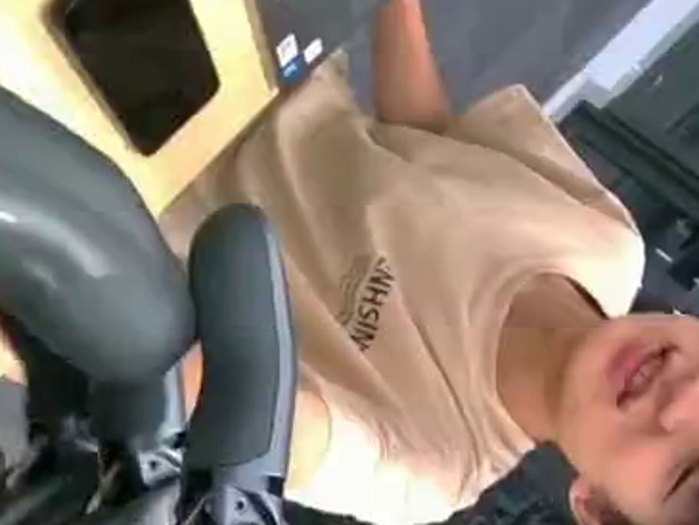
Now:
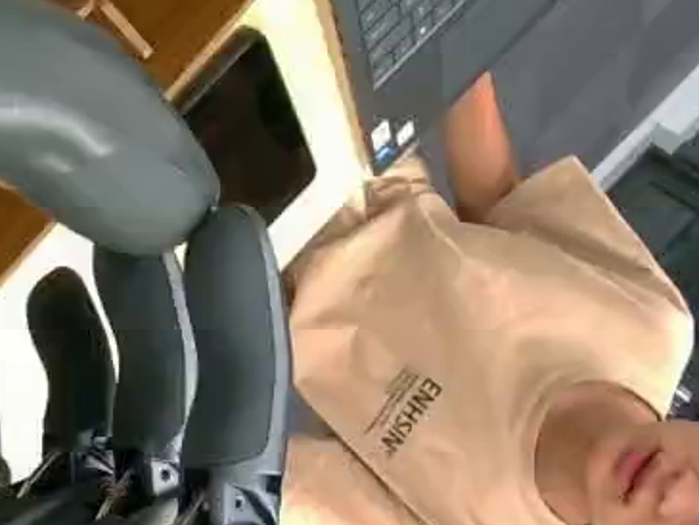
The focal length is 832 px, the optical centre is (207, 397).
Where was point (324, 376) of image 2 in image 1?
hidden
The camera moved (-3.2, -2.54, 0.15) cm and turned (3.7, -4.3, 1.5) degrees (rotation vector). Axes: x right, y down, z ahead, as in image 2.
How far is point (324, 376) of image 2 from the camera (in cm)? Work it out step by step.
Same point in image 1: hidden, so can't triangulate
Depth ≈ 92.3 cm
